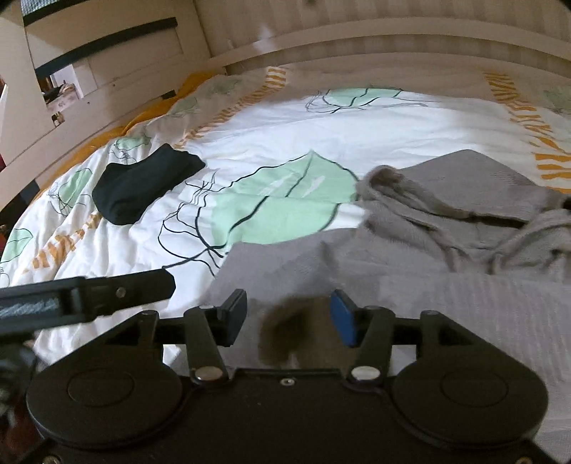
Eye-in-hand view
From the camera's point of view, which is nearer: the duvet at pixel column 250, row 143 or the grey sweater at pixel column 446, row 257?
the grey sweater
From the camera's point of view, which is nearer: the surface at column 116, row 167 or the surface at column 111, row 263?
the surface at column 111, row 263
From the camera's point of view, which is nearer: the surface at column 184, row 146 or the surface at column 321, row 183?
the surface at column 321, row 183
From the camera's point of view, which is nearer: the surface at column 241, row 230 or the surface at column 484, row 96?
the surface at column 241, row 230
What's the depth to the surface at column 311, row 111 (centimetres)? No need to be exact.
62 centimetres
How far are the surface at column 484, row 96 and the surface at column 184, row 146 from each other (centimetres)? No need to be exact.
81 centimetres
